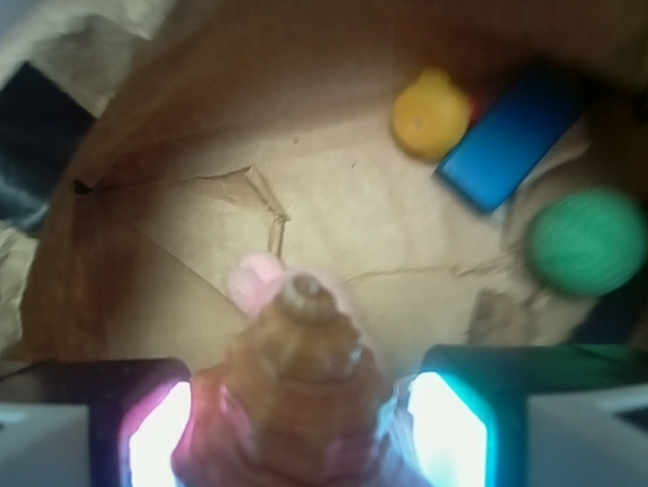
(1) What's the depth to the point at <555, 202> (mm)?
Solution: Approximately 162 mm.
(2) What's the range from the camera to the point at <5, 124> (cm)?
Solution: Approximately 8.0 cm.
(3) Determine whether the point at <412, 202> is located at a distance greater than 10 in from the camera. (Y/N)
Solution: N.
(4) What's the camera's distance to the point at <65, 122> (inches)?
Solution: Approximately 3.5 in.
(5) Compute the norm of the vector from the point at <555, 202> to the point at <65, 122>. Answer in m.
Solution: Approximately 0.181 m.
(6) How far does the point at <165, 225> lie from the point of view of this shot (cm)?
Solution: Approximately 17.2 cm.
